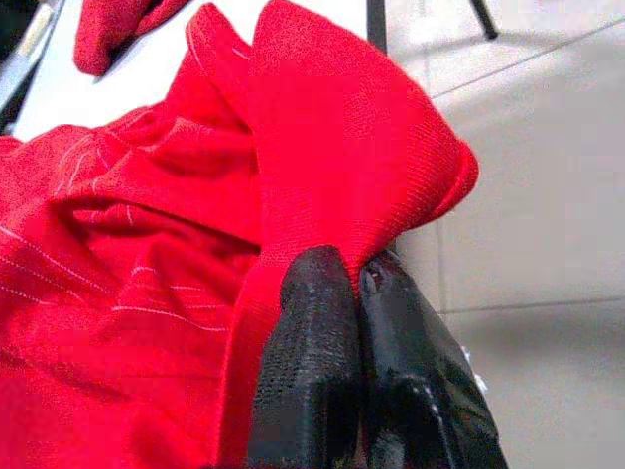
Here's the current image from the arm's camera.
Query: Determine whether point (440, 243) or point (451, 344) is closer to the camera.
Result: point (451, 344)
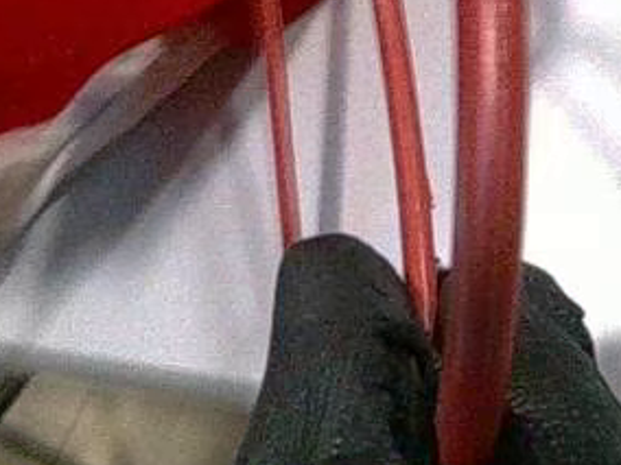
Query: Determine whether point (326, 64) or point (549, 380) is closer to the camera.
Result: point (549, 380)
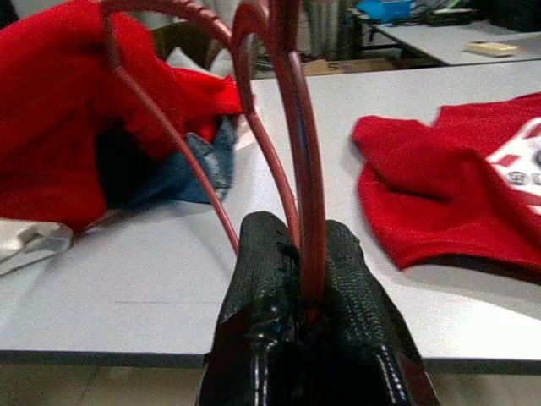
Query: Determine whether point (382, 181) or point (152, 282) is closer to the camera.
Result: point (152, 282)
